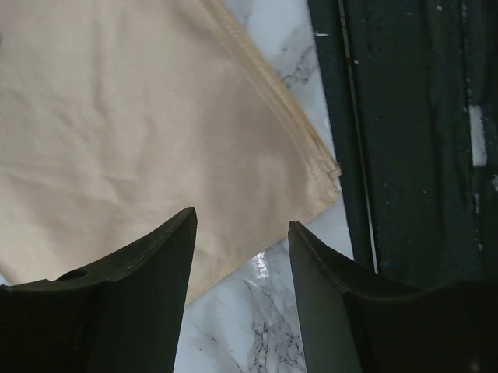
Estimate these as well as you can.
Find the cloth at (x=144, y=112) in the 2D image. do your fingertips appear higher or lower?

lower

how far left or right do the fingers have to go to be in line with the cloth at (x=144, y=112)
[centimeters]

6.4 centimeters to the left

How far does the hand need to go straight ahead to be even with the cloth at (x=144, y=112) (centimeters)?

8.7 centimeters

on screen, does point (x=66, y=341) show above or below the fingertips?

below

